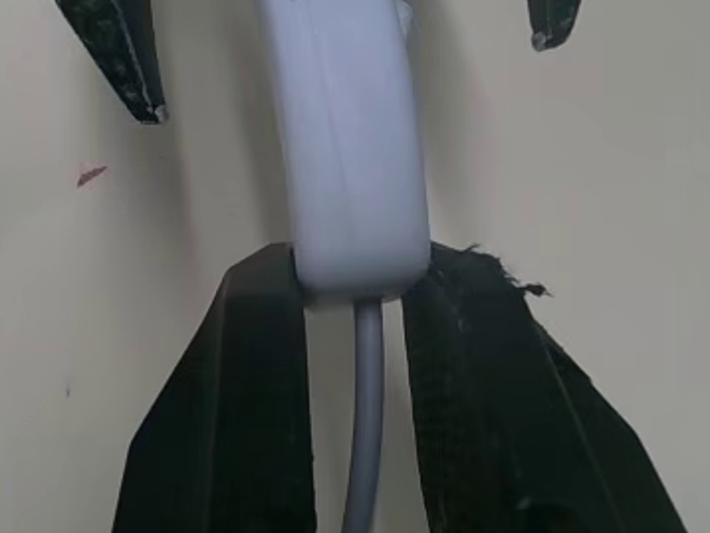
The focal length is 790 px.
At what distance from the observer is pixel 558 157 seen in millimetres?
153

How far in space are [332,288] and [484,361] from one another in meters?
0.016

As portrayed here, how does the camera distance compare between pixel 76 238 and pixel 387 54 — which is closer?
pixel 387 54

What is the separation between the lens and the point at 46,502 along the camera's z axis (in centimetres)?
14.1

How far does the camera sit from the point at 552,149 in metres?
0.154

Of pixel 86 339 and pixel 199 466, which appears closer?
pixel 199 466

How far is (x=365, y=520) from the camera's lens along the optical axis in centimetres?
9.6

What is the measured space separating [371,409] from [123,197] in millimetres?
93

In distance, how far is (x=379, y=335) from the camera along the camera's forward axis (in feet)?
0.280

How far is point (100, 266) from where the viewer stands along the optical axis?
0.157m

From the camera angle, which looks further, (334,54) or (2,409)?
(2,409)

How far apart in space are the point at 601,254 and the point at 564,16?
6.1cm

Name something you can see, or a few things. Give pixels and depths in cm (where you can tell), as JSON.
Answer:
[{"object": "switch", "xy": [330, 94], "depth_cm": 7.6}, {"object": "cord", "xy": [350, 508]}]

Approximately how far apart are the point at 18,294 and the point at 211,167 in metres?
0.047

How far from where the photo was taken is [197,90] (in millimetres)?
168

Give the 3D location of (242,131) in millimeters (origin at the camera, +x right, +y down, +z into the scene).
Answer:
(-24, -29, 164)

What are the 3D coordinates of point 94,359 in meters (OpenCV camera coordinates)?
(-0.051, 0.018, 0.150)

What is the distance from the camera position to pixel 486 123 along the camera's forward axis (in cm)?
15.8
